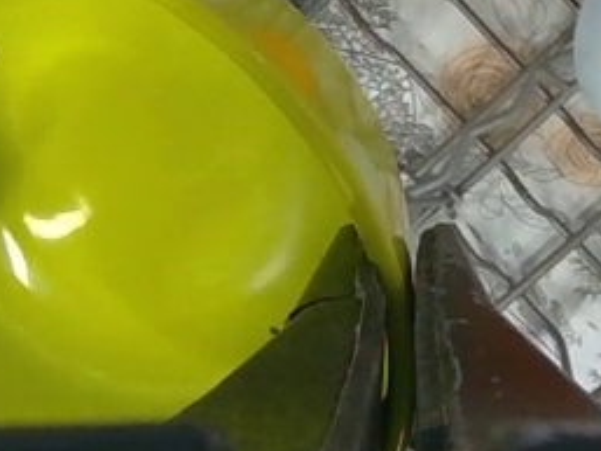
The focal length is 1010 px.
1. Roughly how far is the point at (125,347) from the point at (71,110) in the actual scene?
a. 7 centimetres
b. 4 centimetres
b.
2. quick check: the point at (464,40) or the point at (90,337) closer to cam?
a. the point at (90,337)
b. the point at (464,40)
a.
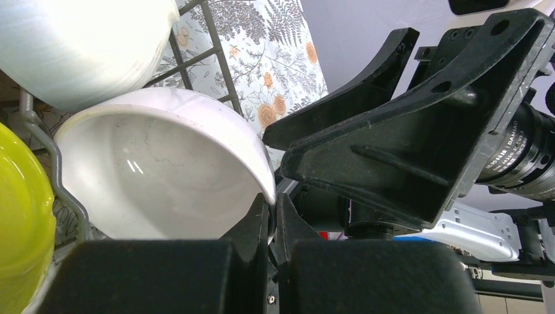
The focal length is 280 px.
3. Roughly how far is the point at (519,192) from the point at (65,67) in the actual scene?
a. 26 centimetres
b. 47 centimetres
a.
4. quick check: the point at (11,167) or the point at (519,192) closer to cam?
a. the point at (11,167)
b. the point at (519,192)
a.
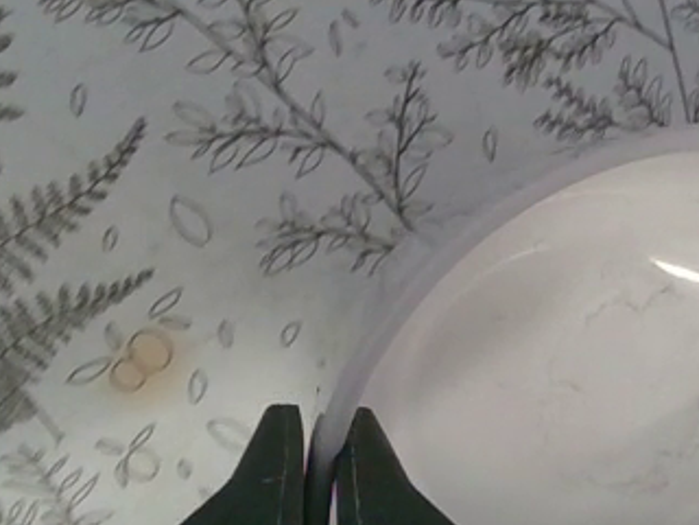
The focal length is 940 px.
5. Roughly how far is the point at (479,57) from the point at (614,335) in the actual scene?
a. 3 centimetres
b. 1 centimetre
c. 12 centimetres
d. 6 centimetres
d.
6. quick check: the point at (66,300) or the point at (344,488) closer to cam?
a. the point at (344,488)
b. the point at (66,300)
a.
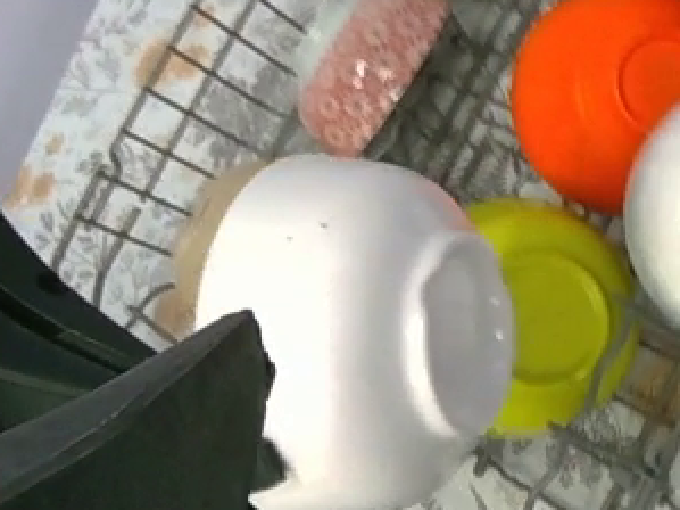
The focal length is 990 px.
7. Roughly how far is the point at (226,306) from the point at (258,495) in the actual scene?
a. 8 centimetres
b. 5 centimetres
b.
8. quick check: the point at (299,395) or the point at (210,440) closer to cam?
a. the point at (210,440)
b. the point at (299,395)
a.
